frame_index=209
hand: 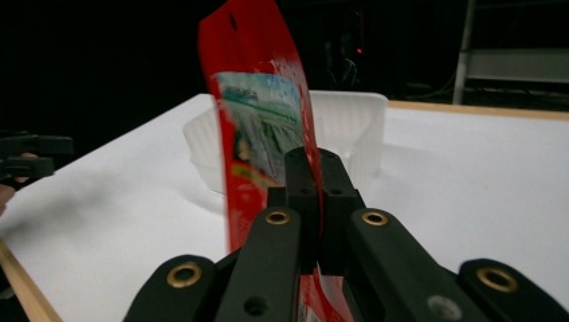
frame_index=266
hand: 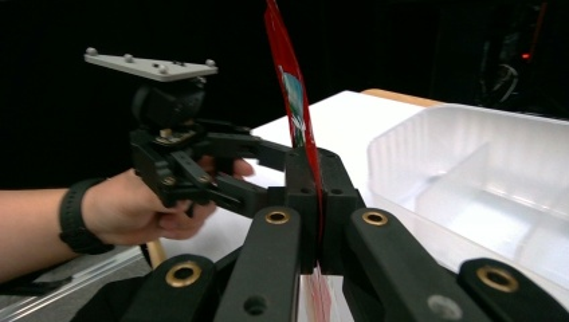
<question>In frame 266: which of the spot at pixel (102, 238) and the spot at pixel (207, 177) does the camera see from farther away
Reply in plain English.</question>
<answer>It's the spot at pixel (102, 238).</answer>
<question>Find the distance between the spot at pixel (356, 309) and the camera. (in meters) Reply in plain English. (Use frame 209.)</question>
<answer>Estimated at 0.070 m.</answer>
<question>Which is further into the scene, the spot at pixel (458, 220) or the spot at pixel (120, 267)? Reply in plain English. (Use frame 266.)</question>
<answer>The farther one is the spot at pixel (120, 267).</answer>
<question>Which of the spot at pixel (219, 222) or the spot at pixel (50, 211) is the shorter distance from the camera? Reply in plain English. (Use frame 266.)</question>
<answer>Should be the spot at pixel (50, 211).</answer>
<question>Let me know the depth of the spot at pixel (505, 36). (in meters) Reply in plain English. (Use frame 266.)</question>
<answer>1.581 m or so.</answer>
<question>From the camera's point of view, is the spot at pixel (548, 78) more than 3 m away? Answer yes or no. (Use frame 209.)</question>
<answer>No</answer>
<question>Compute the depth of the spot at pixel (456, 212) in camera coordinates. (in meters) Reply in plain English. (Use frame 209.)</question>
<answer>0.288 m, roughly.</answer>
